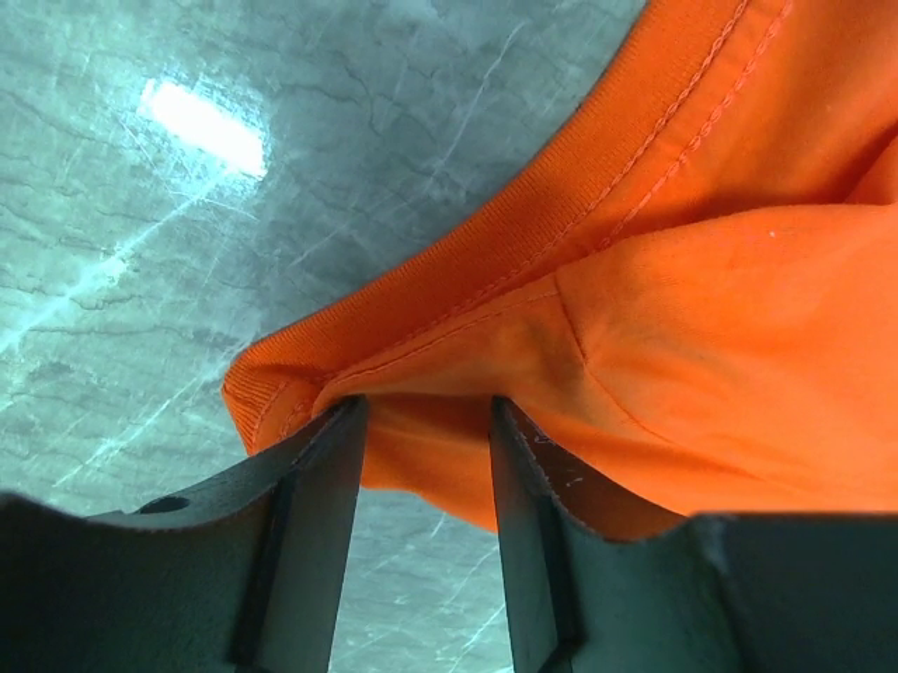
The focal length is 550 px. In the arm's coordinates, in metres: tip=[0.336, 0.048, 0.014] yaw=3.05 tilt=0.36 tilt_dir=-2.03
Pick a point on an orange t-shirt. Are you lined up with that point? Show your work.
Orange t-shirt: pixel (675, 288)
Where the gripper would land: (425, 404)
Gap right in the picture: about 0.061 m
Gap up in the picture: about 0.035 m
Picture right, in the arm's axes = (cos(yaw), sin(yaw)) = (cos(3.05), sin(3.05)) = (-0.996, 0.091)
Picture up, in the arm's axes = (-sin(yaw), cos(yaw)) = (-0.091, -0.996)
Move = gap right * picture right + gap up * picture up = 0.061 * (-0.996, 0.091) + 0.035 * (-0.091, -0.996) = (-0.064, -0.029) m
New position = tip + move = (0.336, 0.048) + (-0.064, -0.029) = (0.272, 0.019) m
Distance to move = sqrt((-0.064)^2 + (-0.029)^2) = 0.070 m
Lined up (within 0.02 m)? 0.070 >= 0.02, so no
